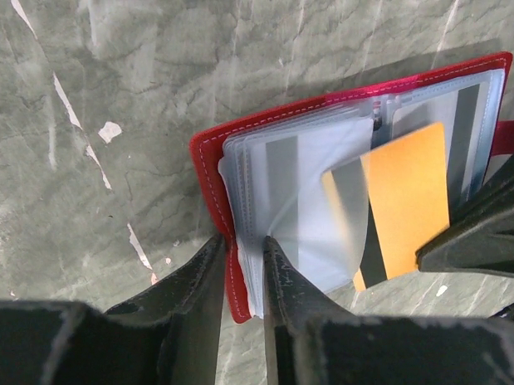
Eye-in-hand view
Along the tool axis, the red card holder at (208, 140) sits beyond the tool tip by 22 mm.
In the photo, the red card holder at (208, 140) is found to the left of the gripper.
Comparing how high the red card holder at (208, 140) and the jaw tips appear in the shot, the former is higher.
